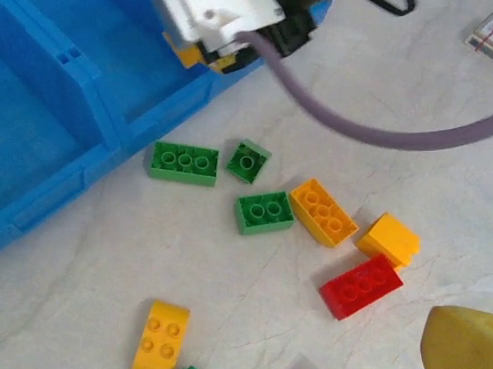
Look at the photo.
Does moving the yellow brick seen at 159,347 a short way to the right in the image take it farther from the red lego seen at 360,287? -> No
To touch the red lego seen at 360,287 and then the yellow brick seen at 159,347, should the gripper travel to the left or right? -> Left
